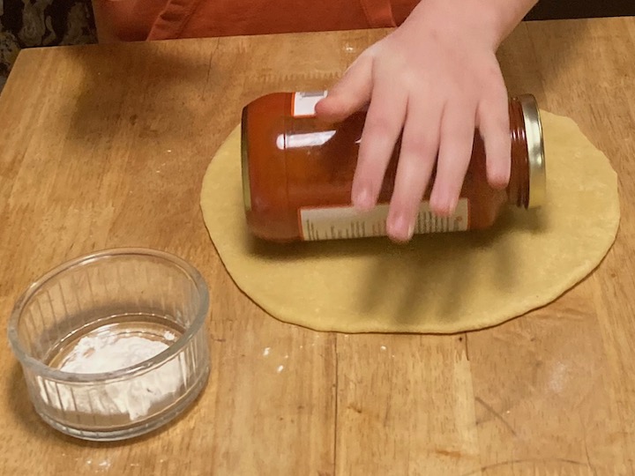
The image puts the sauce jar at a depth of 0.66 metres.
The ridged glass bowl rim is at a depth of 0.59 metres.
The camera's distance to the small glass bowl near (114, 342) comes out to 0.65 metres.
